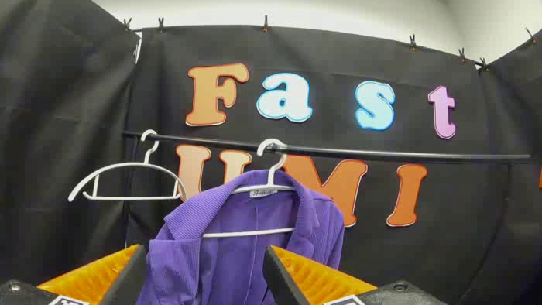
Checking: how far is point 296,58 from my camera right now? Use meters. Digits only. 1.037
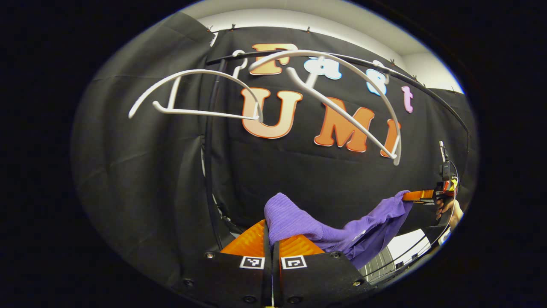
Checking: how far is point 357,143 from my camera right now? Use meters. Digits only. 0.703
